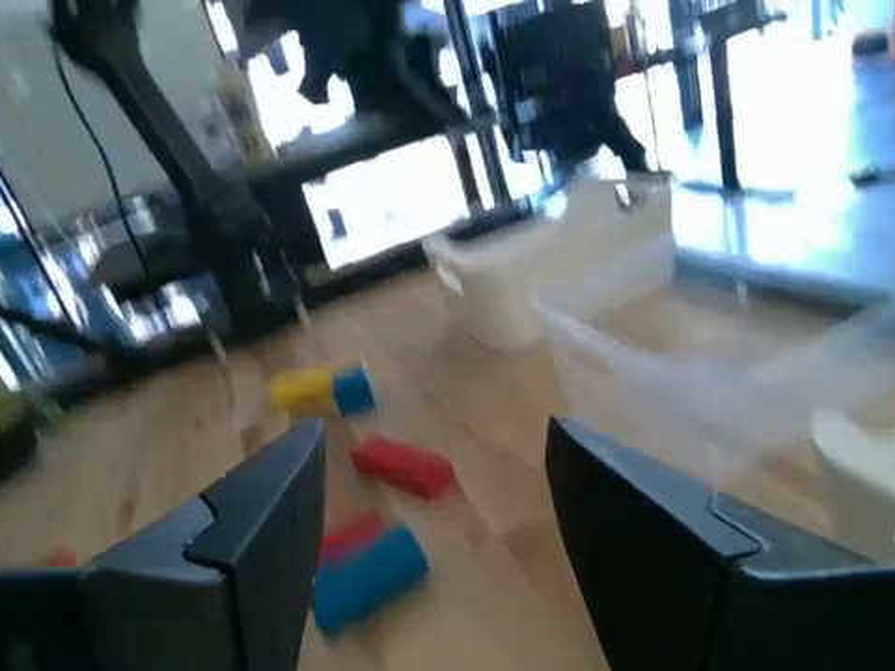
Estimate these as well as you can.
Where should a highlight box go to cover the yellow block at (302, 388), left or right?
left

If I rotate the picture 90 degrees clockwise, is the gripper below or above the yellow block at (302, 388)?
below

Which direction should the blue block at (377, 575) be pushed, toward the camera or away from the camera, so it ends up the same distance from the lens as the yellow block at (302, 388)?
away from the camera

